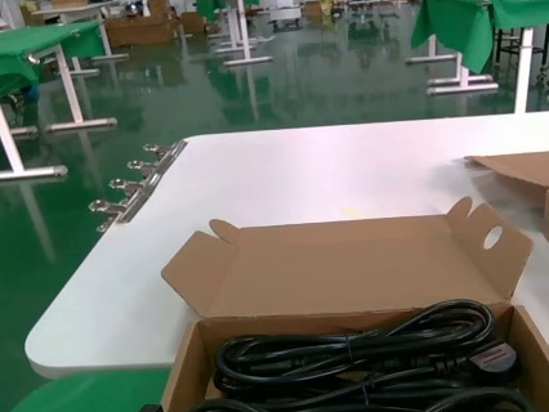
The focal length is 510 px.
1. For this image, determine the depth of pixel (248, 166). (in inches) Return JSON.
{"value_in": 29.4}
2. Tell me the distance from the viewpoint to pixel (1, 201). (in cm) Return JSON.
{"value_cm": 276.9}
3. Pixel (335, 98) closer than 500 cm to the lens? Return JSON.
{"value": true}
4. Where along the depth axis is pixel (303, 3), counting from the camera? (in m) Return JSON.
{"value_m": 6.263}
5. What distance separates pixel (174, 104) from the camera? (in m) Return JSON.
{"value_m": 4.076}
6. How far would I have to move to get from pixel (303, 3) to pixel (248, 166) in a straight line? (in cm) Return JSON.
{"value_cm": 603.9}
